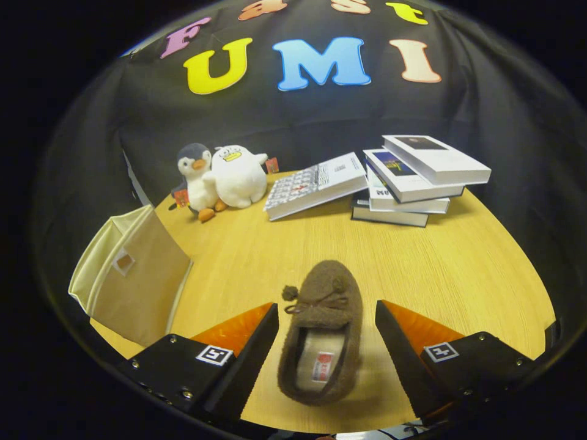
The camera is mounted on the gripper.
### How far is the tilted open book at x=315, y=183 away from the wooden table at x=449, y=269, in m?
The distance separating the tilted open book at x=315, y=183 and the wooden table at x=449, y=269 is roughly 0.345 m.

### How far is the spot at pixel x=254, y=257 away from the spot at pixel x=212, y=243, in m?
The distance separating the spot at pixel x=254, y=257 and the spot at pixel x=212, y=243 is roughly 0.138 m.

### How far is the spot at pixel x=447, y=321 away from the spot at pixel x=310, y=264, in m?
The distance separating the spot at pixel x=447, y=321 and the spot at pixel x=310, y=264 is roughly 0.252 m.

### How far is the spot at pixel x=306, y=196 away from the spot at pixel x=300, y=95, in m?
The distance separating the spot at pixel x=306, y=196 and the spot at pixel x=300, y=95 is roughly 0.518 m.

### Which one is closer up, the tilted open book at x=315, y=183 or the wooden table at x=449, y=269?
Between the tilted open book at x=315, y=183 and the wooden table at x=449, y=269, the lens is nearest to the wooden table.

